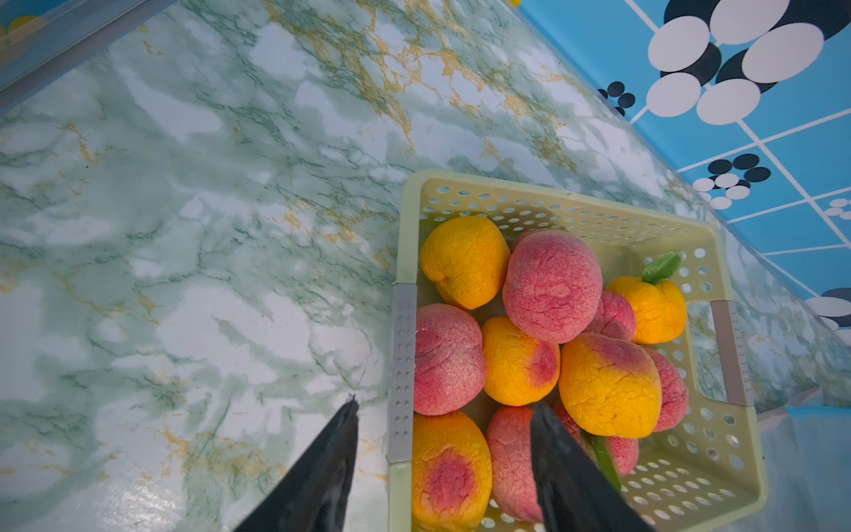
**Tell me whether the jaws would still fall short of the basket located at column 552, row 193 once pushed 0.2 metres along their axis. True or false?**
False.

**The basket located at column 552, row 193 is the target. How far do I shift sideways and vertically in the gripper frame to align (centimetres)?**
The gripper should go 8.3 centimetres right and 2.4 centimetres up.

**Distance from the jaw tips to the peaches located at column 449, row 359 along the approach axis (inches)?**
The peaches located at column 449, row 359 is 3.1 inches ahead.

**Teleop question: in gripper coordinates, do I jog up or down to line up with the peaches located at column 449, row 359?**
Go down.

